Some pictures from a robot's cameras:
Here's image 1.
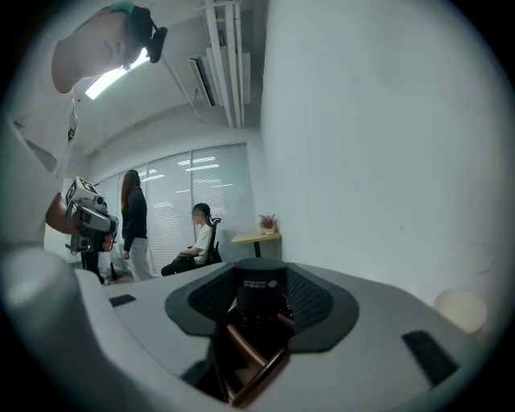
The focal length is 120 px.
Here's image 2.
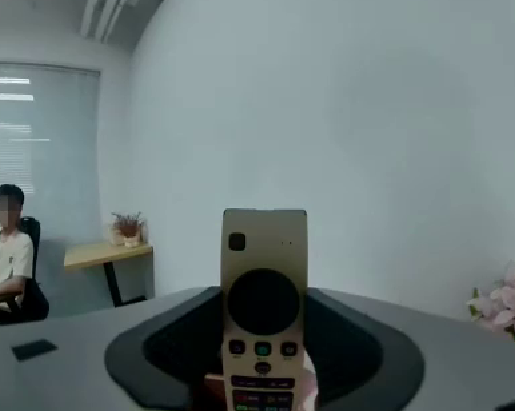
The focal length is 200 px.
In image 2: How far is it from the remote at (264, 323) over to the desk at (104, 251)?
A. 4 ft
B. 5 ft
B
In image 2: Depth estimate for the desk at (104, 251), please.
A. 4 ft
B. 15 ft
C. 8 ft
A
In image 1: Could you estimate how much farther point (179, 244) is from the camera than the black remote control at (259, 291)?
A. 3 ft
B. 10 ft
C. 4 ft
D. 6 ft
D
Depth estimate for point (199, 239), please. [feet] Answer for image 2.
3 ft
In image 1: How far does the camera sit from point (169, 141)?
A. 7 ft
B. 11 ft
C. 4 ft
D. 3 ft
A
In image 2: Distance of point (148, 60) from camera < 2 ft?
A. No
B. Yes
A
